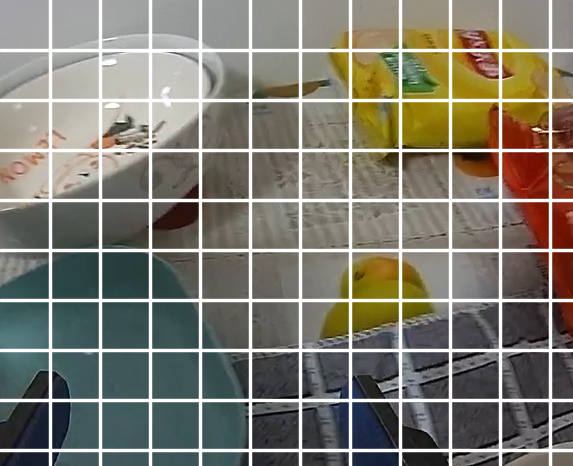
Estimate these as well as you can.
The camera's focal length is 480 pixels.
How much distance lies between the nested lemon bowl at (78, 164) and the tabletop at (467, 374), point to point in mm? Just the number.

265

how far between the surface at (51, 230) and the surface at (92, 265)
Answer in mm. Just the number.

26

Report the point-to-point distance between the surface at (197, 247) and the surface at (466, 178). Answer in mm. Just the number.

171

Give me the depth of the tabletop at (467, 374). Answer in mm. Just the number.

191

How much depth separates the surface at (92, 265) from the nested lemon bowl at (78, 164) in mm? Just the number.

90

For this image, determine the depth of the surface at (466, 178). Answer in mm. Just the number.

289

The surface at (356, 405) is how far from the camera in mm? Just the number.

107

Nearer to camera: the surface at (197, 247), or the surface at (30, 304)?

surface at (30, 304)

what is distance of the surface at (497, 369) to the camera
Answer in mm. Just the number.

191

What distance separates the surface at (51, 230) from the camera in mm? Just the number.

200

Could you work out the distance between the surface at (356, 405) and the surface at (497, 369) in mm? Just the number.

115

